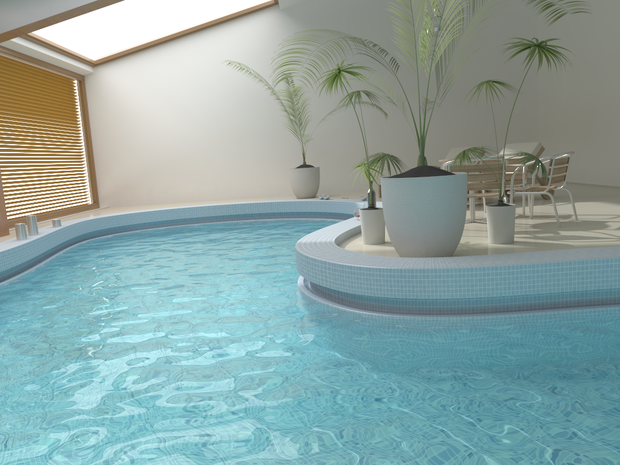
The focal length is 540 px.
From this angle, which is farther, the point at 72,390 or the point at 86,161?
the point at 86,161

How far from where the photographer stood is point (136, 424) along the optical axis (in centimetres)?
231

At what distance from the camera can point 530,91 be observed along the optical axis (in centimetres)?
1212

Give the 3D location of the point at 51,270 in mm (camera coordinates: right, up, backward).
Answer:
(-2971, -441, -6162)

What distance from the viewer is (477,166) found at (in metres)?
5.15

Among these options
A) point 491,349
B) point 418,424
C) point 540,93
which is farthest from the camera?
point 540,93

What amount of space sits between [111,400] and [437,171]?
8.94 feet

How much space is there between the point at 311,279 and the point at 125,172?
945 cm

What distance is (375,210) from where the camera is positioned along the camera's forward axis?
16.2 feet

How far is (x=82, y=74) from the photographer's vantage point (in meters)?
12.0

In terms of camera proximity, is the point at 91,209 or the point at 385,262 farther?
the point at 91,209

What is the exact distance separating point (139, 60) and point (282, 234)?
6.59m

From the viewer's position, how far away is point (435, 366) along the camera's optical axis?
2.73m

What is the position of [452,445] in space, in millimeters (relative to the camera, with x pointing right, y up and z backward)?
(527, -789, -1986)

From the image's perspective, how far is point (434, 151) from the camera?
40.4ft

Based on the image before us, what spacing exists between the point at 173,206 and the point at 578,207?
800 cm

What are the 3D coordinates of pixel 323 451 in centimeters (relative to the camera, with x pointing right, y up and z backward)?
(5, -82, -201)

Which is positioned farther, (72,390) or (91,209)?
(91,209)

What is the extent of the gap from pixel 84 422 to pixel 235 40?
35.9 ft

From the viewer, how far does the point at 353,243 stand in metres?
5.12

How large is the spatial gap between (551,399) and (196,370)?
5.72 ft

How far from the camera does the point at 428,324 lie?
3401 mm

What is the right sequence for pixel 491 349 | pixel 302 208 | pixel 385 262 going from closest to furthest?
pixel 491 349
pixel 385 262
pixel 302 208
